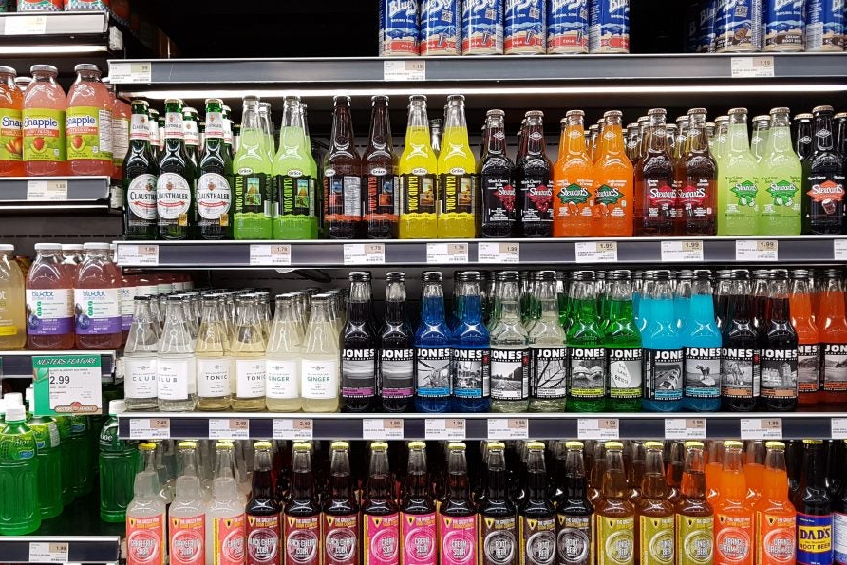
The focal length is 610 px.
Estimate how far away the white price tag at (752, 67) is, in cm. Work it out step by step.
Opposite edges: (730, 67), (774, 67)
Physical span ≈ 14.4 cm
Span in the image = 774 − 730 = 44 px
Depth = focal length × physical span / span in the image = 610 × 14.4 / 44 = 199.6 cm
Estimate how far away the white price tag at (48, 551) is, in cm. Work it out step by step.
Opposite edges: (28, 552), (68, 553)
Physical span ≈ 13.9 cm
Span in the image = √((68 − 28)² + (553 − 552)²) = 40 px
Depth = focal length × physical span / span in the image = 610 × 13.9 / 40 = 212.0 cm
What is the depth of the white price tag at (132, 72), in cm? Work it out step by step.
Opposite edges: (108, 72), (152, 73)
Physical span ≈ 14.6 cm
Span in the image = √((152 − 108)² + (73 − 72)²) = 44 px
Depth = focal length × physical span / span in the image = 610 × 14.6 / 44 = 202.4 cm
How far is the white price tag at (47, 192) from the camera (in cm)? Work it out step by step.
Opposite edges: (26, 190), (67, 190)
Physical span ≈ 14.1 cm
Span in the image = 67 − 26 = 41 px
Depth = focal length × physical span / span in the image = 610 × 14.1 / 41 = 209.8 cm
